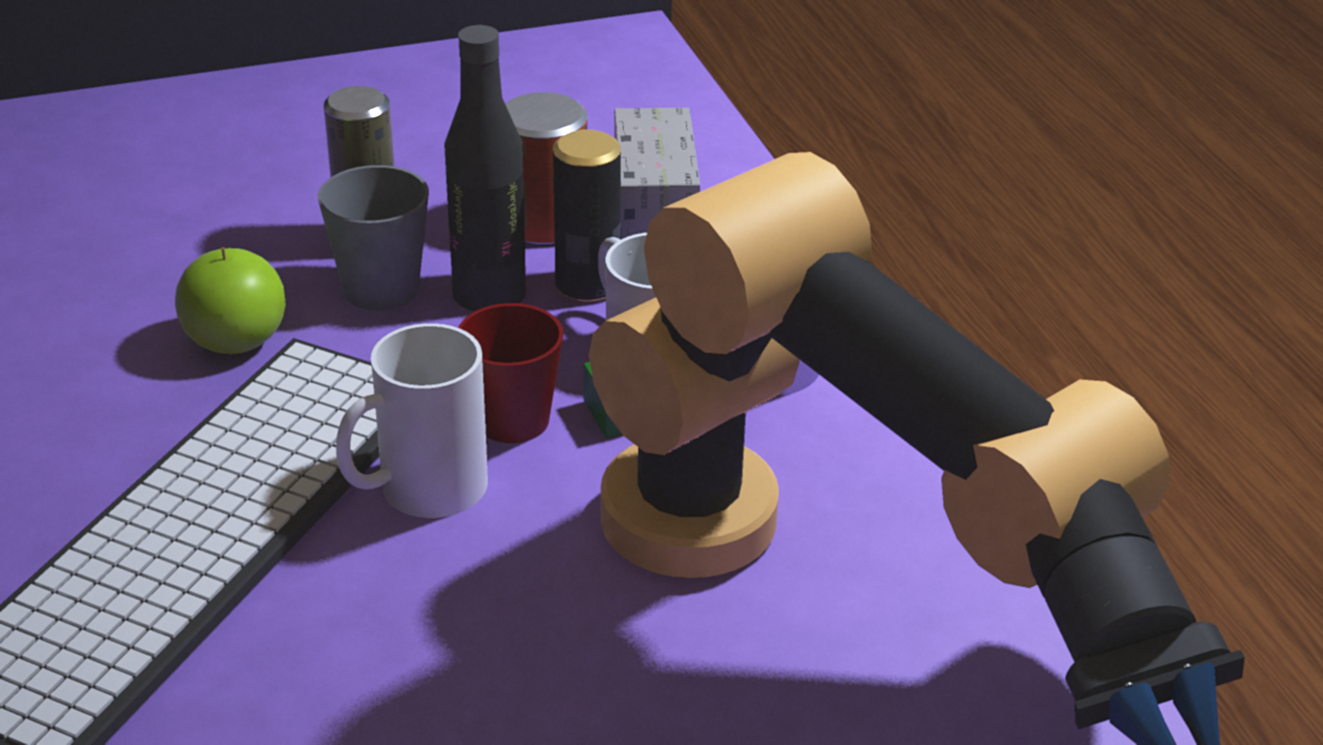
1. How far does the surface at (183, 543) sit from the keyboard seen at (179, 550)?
1cm
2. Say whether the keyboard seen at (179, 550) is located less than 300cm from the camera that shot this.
yes
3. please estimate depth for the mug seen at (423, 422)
130cm
